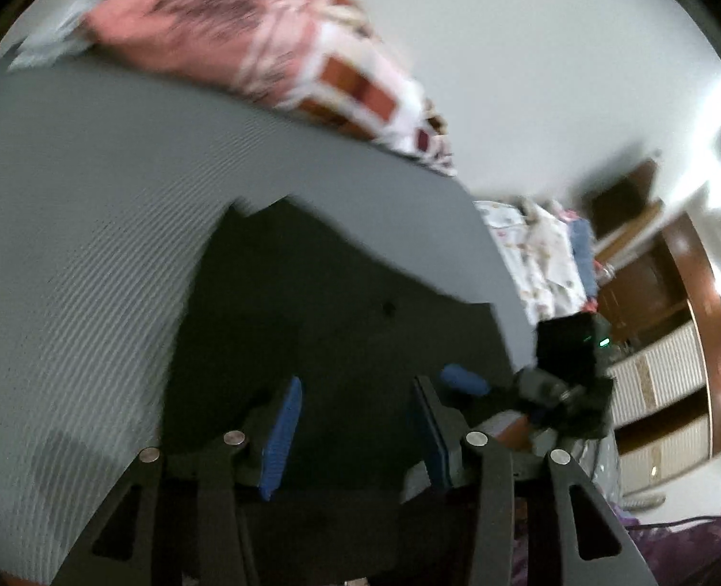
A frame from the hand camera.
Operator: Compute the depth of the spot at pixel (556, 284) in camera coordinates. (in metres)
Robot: 0.937 metres
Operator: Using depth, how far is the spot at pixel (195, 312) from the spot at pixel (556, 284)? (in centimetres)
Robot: 114.6 centimetres
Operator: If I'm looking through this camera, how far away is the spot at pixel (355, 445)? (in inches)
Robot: 7.5 inches
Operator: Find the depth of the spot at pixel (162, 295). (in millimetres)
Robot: 160 millimetres
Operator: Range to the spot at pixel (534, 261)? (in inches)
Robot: 37.6 inches
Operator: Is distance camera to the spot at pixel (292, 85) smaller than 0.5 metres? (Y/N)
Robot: Y
